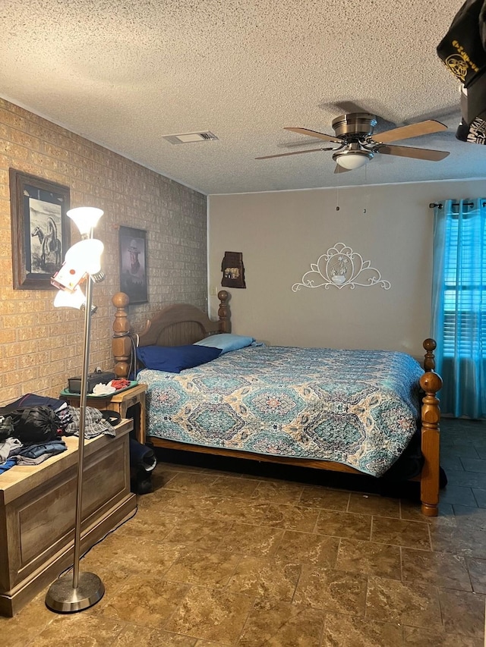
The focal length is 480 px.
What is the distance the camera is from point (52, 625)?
1.93 metres

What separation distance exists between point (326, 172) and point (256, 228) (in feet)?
3.98

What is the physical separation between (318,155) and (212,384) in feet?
6.54

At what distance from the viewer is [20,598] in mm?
2012

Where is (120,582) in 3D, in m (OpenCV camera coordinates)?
(-0.56, 1.19, 2.20)

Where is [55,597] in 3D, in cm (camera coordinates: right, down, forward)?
(-80, 116, 204)

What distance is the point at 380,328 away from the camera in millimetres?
5070

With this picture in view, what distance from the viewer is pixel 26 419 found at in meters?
2.28

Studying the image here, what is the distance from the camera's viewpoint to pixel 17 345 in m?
2.75

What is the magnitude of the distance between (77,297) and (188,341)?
2733mm

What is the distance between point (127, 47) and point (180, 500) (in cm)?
251

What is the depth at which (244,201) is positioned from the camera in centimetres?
541

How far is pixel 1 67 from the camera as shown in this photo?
2270mm

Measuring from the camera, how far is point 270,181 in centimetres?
480

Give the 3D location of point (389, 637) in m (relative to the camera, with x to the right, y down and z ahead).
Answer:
(0.57, 1.22, 1.86)

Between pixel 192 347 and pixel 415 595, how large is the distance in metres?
2.49

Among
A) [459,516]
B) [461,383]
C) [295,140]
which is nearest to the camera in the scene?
[459,516]

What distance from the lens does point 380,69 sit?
2.30 m

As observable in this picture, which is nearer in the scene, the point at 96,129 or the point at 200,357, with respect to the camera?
the point at 96,129

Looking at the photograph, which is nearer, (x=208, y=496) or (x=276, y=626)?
(x=276, y=626)

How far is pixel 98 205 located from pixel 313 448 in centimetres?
228

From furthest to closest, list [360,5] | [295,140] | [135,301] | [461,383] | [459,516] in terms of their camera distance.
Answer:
[461,383]
[135,301]
[295,140]
[459,516]
[360,5]

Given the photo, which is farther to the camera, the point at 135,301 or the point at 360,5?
the point at 135,301
